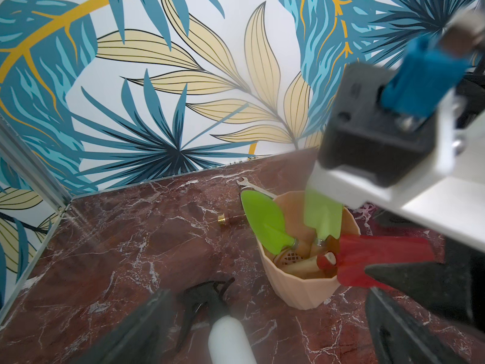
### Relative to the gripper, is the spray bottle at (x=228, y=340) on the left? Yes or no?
yes

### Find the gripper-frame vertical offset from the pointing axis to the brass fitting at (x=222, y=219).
down: 16.9 cm

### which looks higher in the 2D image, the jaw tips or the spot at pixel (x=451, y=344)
the jaw tips

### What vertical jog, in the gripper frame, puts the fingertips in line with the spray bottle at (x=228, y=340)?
down: 19.1 cm

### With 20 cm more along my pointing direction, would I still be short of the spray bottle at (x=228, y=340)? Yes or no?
no

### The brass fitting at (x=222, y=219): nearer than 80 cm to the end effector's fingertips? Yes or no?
yes

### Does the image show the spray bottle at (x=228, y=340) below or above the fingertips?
below

